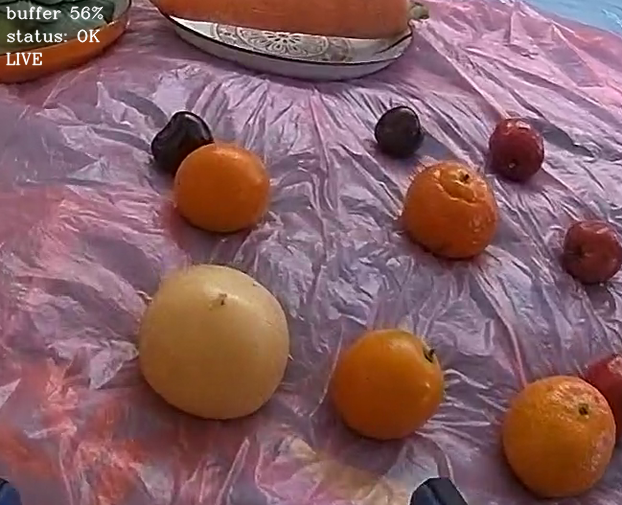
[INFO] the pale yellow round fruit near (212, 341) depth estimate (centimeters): 17.7
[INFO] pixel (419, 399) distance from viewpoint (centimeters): 18.9
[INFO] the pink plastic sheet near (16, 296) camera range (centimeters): 19.0
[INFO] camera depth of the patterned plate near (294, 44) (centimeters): 38.3
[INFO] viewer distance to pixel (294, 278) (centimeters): 23.4
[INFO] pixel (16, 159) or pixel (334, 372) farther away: pixel (16, 159)
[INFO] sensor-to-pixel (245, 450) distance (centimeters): 17.7
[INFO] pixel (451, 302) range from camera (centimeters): 24.2
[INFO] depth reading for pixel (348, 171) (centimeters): 29.4
